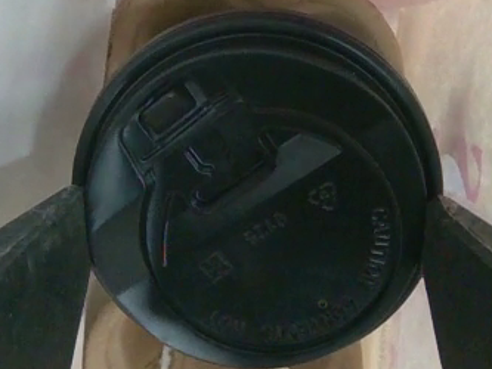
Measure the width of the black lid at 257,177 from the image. ~74 mm.
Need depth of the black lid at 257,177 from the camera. ~132 mm.
